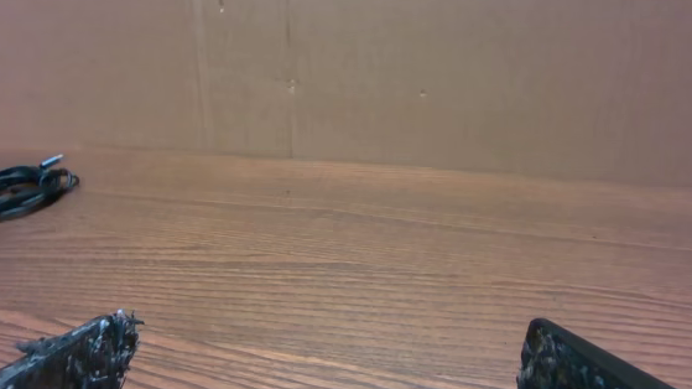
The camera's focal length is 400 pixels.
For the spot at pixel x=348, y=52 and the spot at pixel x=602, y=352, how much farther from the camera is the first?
48.3 cm behind.

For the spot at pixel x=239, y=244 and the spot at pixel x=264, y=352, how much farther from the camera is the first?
12.5 cm behind.

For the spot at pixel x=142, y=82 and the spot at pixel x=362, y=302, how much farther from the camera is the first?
26.7 cm behind.

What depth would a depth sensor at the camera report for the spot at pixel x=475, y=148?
Around 58.8 cm.

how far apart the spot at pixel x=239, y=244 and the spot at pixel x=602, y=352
I'd say 38.8 cm.

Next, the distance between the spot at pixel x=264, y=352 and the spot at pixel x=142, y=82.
About 50.8 cm.

